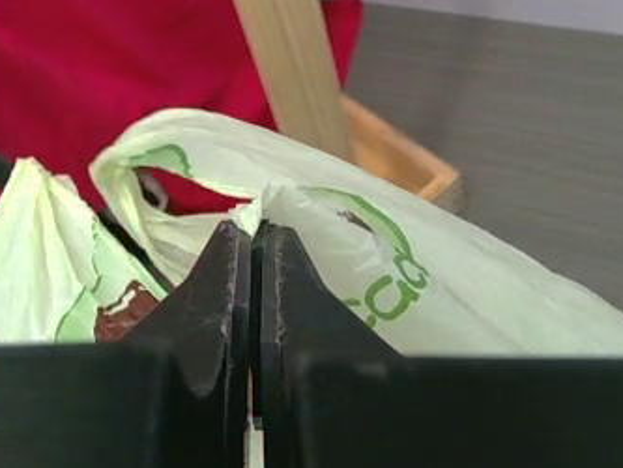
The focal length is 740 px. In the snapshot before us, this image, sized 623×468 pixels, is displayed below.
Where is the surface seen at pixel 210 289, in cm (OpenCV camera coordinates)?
(-1.4, 0.7, 10.1)

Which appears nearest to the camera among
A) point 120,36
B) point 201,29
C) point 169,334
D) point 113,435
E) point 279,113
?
point 113,435

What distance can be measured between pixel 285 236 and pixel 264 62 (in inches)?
12.61

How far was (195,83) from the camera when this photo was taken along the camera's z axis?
666 mm

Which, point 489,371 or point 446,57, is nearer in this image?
point 489,371

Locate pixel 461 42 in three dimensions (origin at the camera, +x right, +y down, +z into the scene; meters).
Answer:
(0.164, -0.211, 0.795)

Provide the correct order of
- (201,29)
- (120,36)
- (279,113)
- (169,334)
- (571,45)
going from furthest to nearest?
1. (571,45)
2. (201,29)
3. (120,36)
4. (279,113)
5. (169,334)

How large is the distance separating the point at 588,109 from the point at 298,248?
66.3 centimetres

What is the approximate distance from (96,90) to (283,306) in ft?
1.61

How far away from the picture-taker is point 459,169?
71.5 centimetres

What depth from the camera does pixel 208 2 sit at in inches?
25.84

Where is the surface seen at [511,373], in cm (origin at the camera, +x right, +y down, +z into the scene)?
(0.9, 0.6, 3.5)

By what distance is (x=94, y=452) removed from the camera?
32mm

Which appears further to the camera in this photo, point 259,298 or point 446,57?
point 446,57

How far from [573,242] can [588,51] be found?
0.736 feet

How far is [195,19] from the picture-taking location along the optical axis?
0.65m

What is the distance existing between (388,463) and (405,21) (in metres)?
0.84

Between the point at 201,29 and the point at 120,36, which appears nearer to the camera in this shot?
the point at 120,36

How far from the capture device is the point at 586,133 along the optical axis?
70.3cm

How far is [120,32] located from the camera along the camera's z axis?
57.5 centimetres

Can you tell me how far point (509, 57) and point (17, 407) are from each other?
793 mm

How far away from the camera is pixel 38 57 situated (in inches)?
19.46

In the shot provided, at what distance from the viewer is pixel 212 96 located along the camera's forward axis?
0.69m
